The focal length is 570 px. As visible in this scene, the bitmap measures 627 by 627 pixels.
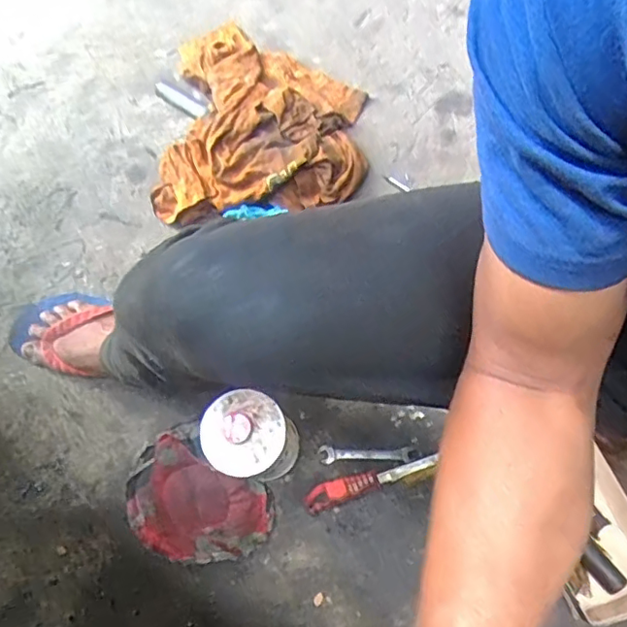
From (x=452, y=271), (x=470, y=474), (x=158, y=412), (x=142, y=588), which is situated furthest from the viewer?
(x=158, y=412)

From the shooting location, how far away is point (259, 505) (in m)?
0.70

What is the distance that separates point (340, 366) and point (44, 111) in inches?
31.52

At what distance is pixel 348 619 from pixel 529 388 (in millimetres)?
475

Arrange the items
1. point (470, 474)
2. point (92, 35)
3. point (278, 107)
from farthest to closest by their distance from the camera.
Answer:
1. point (92, 35)
2. point (278, 107)
3. point (470, 474)

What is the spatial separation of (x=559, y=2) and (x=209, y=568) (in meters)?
0.68

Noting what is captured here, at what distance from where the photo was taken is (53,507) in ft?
2.41

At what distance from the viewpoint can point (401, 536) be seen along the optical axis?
0.70 metres

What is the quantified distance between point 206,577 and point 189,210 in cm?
48.7

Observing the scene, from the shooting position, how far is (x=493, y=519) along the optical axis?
302mm

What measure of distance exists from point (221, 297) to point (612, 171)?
20.1 cm

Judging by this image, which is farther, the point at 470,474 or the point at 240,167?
the point at 240,167

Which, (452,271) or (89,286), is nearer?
(452,271)

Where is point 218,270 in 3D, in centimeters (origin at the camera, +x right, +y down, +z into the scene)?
(-5.4, -2.5, 32.5)

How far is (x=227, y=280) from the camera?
323 millimetres

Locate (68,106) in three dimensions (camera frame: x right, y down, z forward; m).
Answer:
(-0.386, -0.327, 0.900)

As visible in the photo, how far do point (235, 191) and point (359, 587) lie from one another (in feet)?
1.79

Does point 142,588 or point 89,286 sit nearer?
point 142,588

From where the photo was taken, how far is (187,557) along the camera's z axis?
70.0 cm

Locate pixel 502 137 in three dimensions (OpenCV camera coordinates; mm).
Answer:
(87, -81, 263)

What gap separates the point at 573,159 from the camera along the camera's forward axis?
24.3 cm

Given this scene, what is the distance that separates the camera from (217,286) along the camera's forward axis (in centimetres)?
32.2

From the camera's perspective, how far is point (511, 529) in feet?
0.98
